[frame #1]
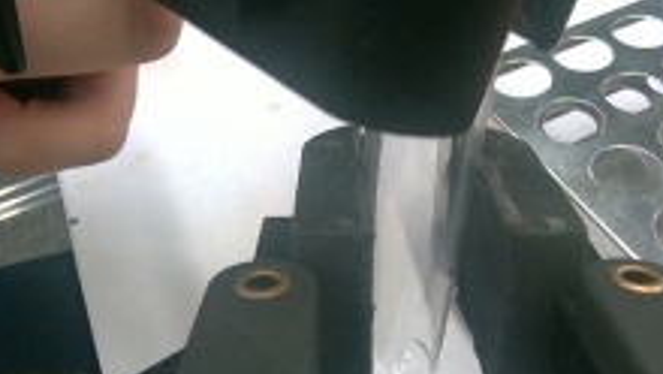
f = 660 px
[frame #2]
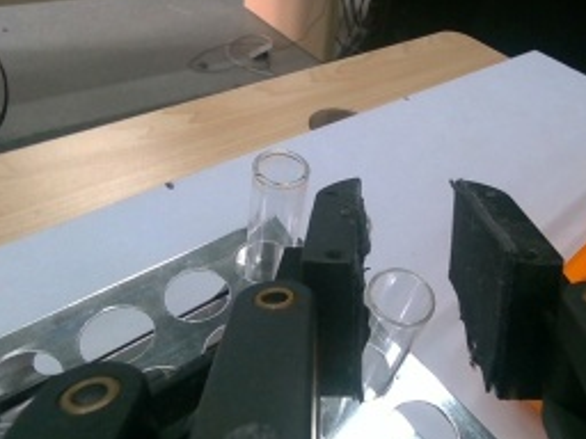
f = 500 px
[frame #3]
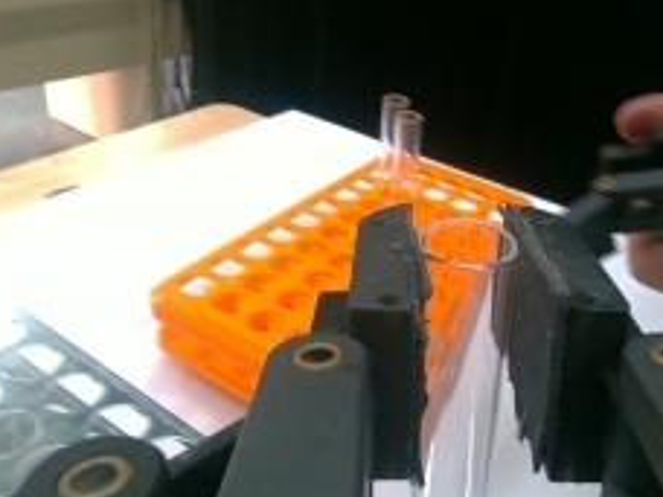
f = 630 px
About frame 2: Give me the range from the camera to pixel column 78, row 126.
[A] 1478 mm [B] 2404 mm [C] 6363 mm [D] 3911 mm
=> [A]
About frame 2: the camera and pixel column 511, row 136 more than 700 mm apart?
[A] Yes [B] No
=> [B]
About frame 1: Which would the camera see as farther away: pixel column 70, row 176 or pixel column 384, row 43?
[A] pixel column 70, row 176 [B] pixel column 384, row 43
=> [A]
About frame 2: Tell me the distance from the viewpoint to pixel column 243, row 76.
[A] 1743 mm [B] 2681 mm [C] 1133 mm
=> [A]
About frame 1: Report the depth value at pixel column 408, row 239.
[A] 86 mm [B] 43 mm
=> [A]
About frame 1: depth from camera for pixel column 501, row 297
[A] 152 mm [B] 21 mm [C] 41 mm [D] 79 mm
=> [D]
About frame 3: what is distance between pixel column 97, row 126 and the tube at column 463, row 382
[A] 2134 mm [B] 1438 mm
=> [A]
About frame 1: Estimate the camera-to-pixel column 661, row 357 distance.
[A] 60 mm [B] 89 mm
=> [A]
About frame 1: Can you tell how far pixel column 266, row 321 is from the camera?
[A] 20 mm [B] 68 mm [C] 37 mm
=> [B]
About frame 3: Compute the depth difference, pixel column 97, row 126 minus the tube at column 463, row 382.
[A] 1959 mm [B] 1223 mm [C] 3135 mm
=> [A]
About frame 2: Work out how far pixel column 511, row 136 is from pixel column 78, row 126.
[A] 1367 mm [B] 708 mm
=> [A]
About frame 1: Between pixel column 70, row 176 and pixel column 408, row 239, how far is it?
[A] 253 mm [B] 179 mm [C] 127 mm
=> [A]
